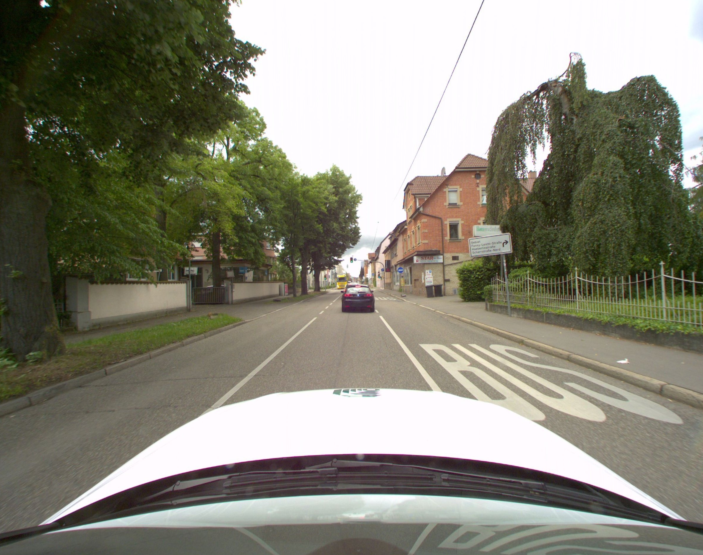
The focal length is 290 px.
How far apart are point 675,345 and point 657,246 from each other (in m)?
7.83

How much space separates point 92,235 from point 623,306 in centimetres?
1662

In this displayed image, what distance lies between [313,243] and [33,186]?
28.5 metres

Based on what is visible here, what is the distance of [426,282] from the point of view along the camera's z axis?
25175 millimetres

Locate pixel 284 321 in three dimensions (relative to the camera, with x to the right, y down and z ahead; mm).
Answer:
(-2767, 1825, 11868)

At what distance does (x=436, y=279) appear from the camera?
82.6 feet

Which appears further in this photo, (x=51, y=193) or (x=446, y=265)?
(x=446, y=265)

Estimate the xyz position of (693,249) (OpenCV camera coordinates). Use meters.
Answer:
(12.34, -0.98, 10.28)

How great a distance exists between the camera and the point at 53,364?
4935 millimetres

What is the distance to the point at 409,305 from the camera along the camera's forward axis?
755 inches

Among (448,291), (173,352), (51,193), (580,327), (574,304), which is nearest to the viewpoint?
(51,193)

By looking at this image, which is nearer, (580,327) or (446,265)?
(580,327)

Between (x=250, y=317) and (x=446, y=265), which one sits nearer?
(x=250, y=317)

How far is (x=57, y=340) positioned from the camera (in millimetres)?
5402

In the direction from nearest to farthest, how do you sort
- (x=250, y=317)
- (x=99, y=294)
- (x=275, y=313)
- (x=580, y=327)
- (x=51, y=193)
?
(x=51, y=193) < (x=580, y=327) < (x=99, y=294) < (x=250, y=317) < (x=275, y=313)

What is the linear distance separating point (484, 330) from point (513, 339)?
1627mm

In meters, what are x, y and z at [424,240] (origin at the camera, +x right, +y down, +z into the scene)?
(6.45, -3.26, 25.30)

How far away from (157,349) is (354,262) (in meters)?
49.0

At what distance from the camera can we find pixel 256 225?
21.0 metres

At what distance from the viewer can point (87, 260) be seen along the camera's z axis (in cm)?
943

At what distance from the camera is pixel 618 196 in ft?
30.2

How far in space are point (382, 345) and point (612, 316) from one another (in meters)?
5.61

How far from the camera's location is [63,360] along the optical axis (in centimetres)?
515
